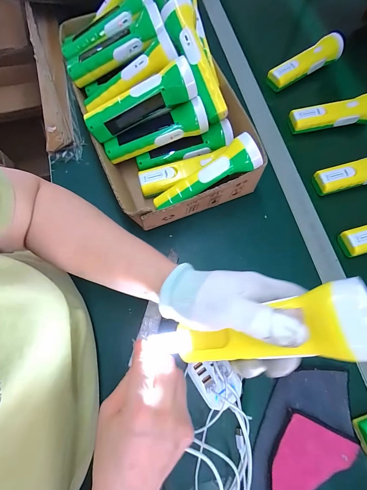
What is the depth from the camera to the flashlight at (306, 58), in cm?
51.9
